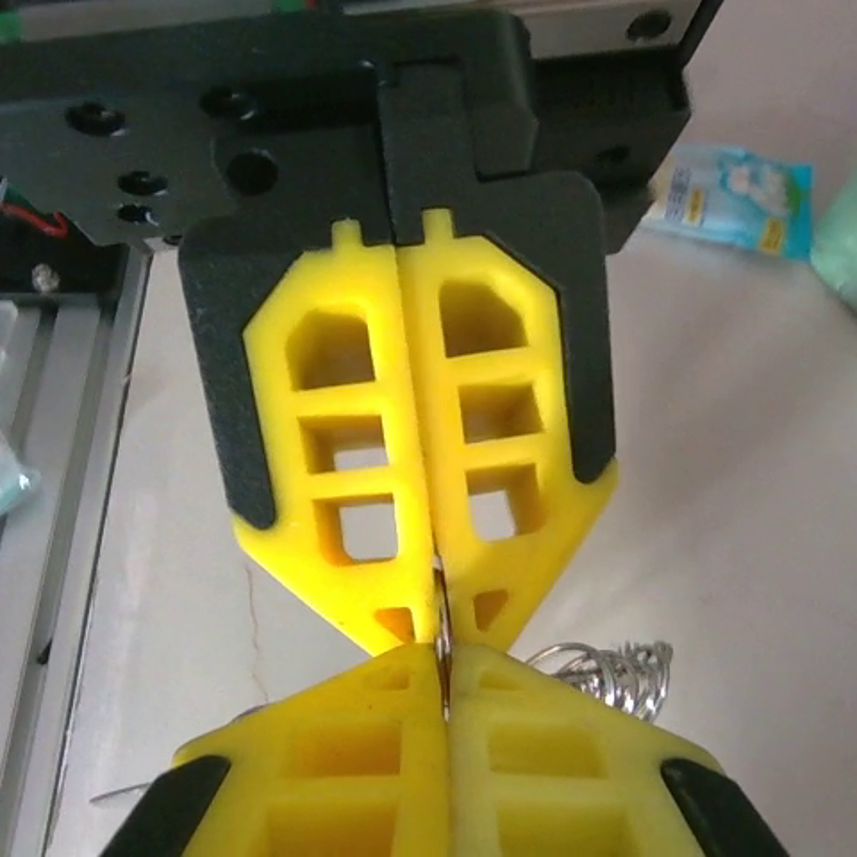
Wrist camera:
Under 700 millimeters from my fingertips to the blue-white packet seen at 738,197? Answer yes or no.
Yes
